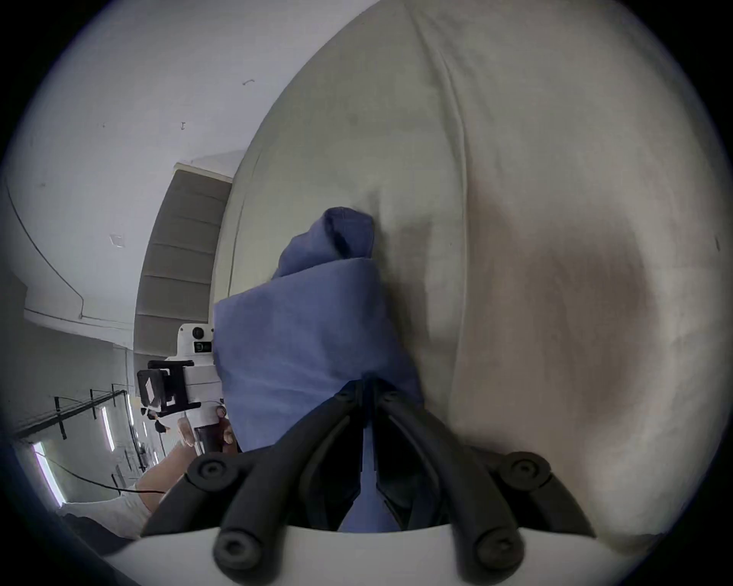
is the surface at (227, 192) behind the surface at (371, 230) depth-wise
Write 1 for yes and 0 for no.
1

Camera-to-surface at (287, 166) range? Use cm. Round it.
25 centimetres

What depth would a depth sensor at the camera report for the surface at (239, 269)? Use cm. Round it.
35 centimetres

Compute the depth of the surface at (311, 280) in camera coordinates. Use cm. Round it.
12 centimetres

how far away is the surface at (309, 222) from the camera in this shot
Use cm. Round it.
18 centimetres

